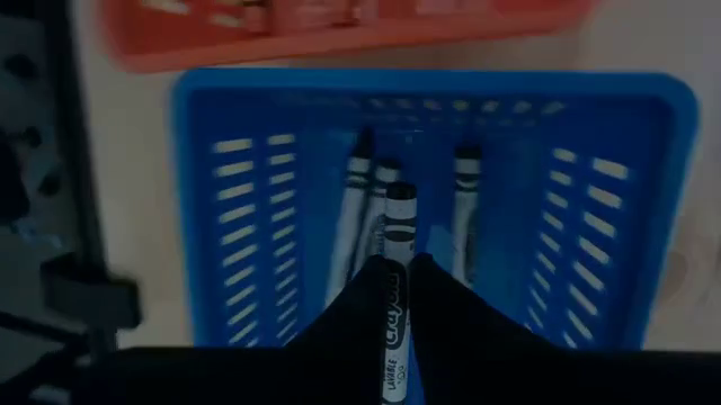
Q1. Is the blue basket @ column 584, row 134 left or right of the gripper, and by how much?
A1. Right 0.049 m.

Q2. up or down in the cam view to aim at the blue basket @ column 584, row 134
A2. Up.

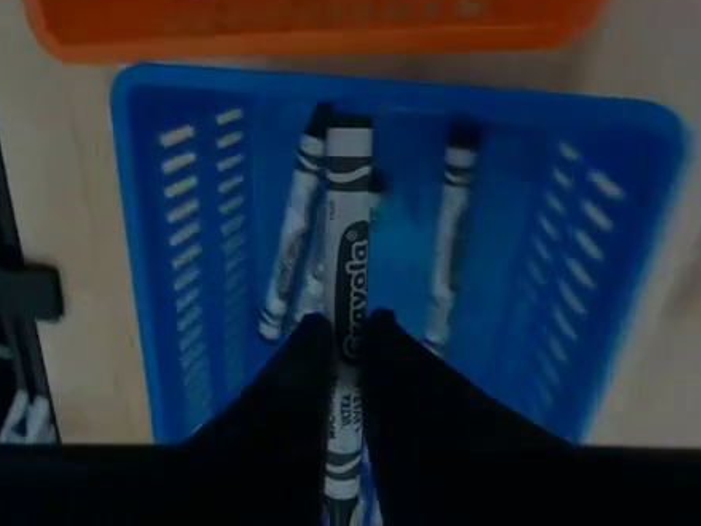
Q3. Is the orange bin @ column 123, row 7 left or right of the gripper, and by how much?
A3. Left 0.051 m.

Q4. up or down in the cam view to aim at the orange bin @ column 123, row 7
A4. Up.

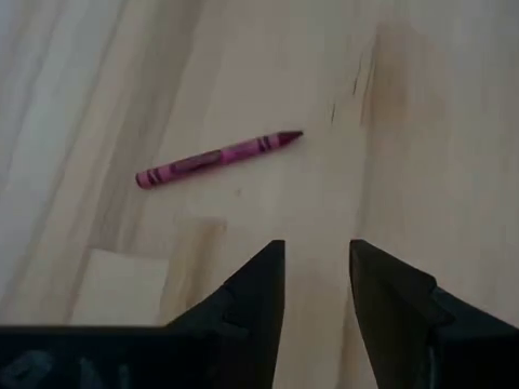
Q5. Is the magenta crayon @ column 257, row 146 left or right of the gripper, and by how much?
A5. Left 0.029 m.

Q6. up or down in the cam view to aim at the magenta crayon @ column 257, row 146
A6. Up.

